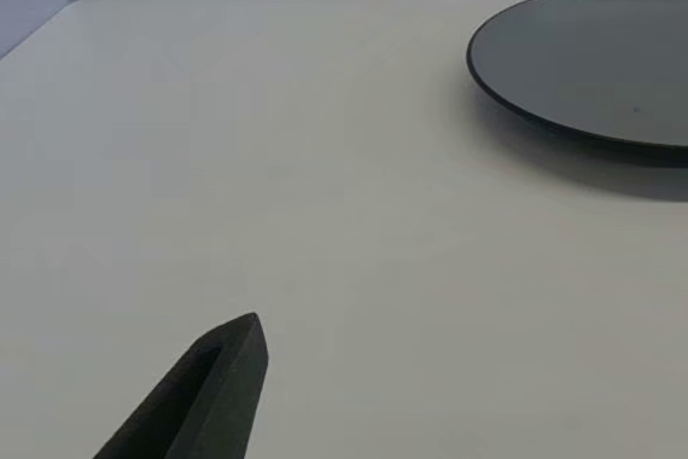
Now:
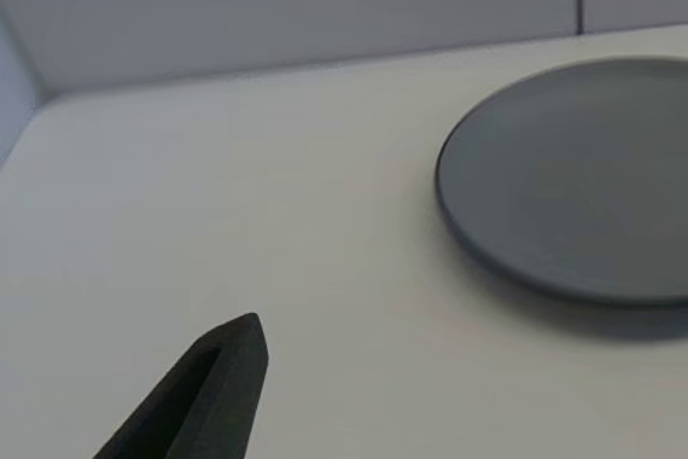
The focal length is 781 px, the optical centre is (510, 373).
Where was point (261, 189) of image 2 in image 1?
[290, 69]
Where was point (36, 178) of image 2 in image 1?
[64, 50]
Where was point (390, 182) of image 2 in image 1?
[422, 71]
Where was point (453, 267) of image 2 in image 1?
[480, 134]
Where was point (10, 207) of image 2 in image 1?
[32, 68]
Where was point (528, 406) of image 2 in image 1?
[551, 240]
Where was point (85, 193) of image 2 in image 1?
[110, 63]
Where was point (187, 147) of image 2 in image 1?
[220, 37]
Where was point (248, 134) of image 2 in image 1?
[282, 31]
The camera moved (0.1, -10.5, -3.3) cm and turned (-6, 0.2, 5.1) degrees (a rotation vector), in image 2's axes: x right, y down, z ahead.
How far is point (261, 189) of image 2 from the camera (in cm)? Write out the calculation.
Match in image 1: (290, 69)
Lens distortion: small
With the camera's turn undone = (290, 69) rotated by (6, -0.2, -5.1) degrees = (245, -7)
Parallax in y = -7 - 189 = -196 px
Pixels from centre = -7 - 373 = -380 px
Depth = (focal length · move down - pixels from centre · move ahead) / parallax = (781 · (-10.5) - (-380) · (-3.3)) / (-196) = (-8200.5 - 1254) / (-196) = -9454.5 / (-196) = 48.2 cm
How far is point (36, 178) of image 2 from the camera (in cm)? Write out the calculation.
Match in image 1: (64, 50)
Lens distortion: small
With the camera's turn undone = (64, 50) rotated by (6, -0.2, -5.1) degrees = (7, -7)
Parallax in y = -7 - 178 = -185 px
Pixels from centre = -7 - 373 = -380 px
Depth = (focal length · move down - pixels from centre · move ahead) / parallax = (781 · (-10.5) - (-380) · (-3.3)) / (-185) = (-8200.5 - 1254) / (-185) = -9454.5 / (-185) = 51.1 cm
